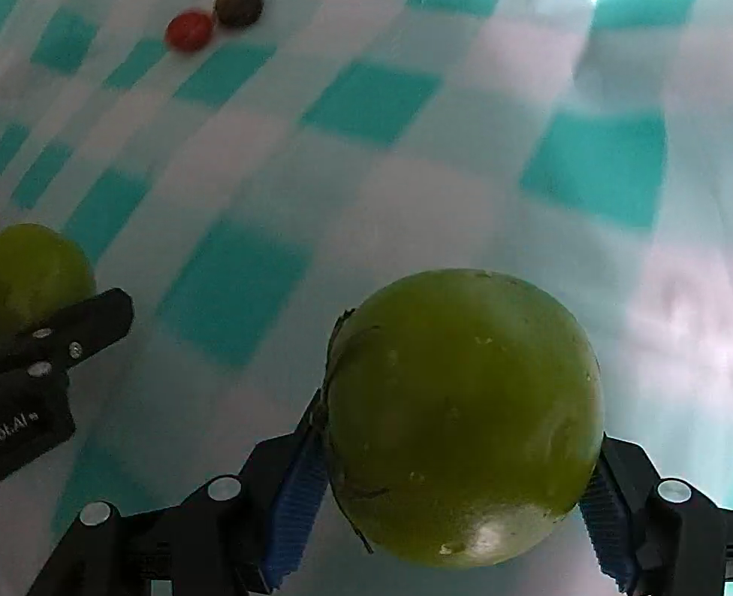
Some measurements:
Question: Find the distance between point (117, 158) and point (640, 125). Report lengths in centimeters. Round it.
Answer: Looks like 28 centimeters.

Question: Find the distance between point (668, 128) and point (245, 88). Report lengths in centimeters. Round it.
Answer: Looks like 22 centimeters.

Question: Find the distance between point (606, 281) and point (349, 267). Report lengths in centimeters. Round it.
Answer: Looks like 9 centimeters.

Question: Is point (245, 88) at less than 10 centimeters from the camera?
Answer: No

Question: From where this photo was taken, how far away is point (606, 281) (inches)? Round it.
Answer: Estimated at 6 inches.

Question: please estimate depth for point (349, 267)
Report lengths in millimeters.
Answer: It's 170 millimeters away.

